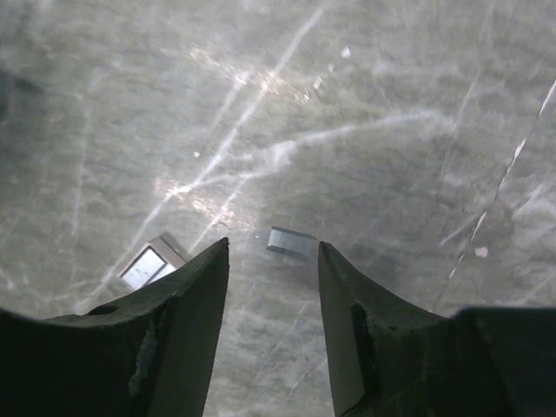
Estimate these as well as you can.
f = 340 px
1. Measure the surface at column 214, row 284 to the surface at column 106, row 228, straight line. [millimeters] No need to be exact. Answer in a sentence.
Measured in 3D, the distance from the surface at column 214, row 284 to the surface at column 106, row 228 is 119 mm.
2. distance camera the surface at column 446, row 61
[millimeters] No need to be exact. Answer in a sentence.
From where the picture was taken, the surface at column 446, row 61 is about 169 mm away.
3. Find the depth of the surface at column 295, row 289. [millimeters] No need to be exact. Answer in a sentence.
In camera coordinates, the surface at column 295, row 289 has a depth of 199 mm.
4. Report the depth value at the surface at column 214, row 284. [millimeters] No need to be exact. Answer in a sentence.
The camera sees the surface at column 214, row 284 at a depth of 119 mm.
